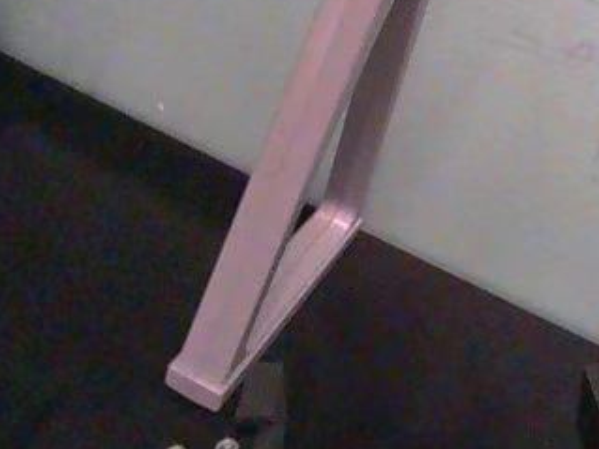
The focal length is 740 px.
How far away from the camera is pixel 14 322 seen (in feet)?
1.049

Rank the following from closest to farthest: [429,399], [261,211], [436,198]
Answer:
1. [261,211]
2. [429,399]
3. [436,198]

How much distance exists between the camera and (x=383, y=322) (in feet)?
1.263

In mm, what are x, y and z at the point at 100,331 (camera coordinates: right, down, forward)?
(-82, 44, 328)

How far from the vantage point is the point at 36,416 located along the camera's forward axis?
288mm

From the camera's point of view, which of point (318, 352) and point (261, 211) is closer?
point (261, 211)

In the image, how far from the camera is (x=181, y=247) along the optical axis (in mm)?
388

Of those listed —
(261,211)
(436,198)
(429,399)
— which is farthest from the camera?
(436,198)

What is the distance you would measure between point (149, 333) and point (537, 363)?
202 millimetres

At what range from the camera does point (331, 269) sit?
408 millimetres

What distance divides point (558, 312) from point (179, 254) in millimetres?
218

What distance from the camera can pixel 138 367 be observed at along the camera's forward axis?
0.318 m

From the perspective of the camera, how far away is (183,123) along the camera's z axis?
476 millimetres

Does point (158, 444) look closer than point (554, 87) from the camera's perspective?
Yes

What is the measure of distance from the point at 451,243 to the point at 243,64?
0.535ft

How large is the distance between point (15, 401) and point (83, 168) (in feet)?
0.527

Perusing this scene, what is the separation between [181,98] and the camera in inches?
18.47

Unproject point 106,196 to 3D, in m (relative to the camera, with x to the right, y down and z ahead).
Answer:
(-0.100, -0.016, 0.405)

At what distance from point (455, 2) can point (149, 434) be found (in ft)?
0.822

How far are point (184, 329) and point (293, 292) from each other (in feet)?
0.177

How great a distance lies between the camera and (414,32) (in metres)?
0.323

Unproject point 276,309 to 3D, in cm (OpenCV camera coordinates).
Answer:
(-0.9, 3.8, 35.0)

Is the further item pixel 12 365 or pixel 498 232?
pixel 498 232
